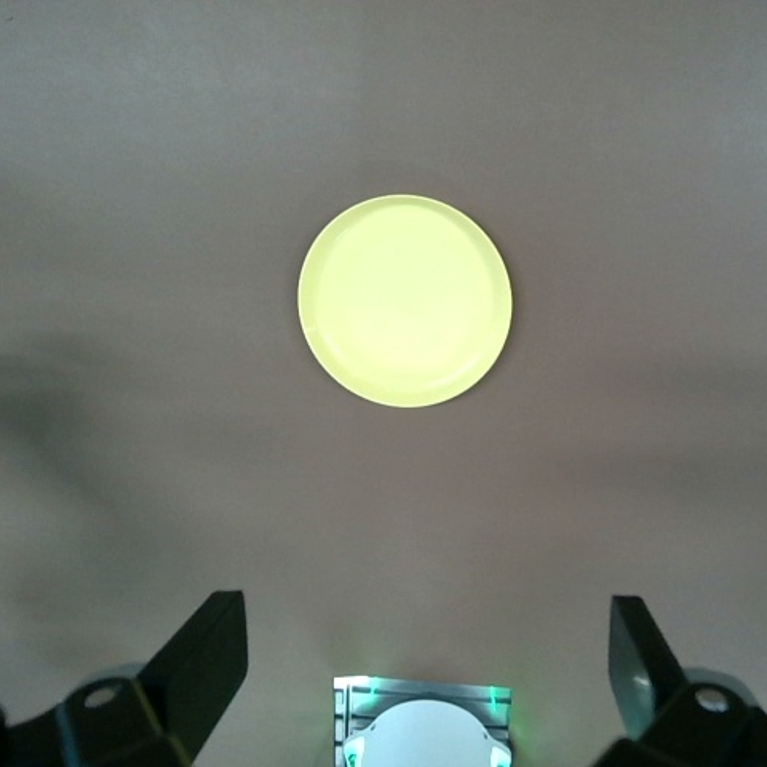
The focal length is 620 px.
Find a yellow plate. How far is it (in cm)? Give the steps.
Position in the image: (405, 286)
Endpoints: (299, 301), (510, 301)
Span in the image = 510 - 299 = 211 px
Physical span ≈ 18.5 cm
Depth = focal length · physical span / span in the image = 620 · 18.5 / 211 = 54.4 cm
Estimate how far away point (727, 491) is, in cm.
60.1
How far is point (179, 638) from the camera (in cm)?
12.5
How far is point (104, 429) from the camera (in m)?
0.593
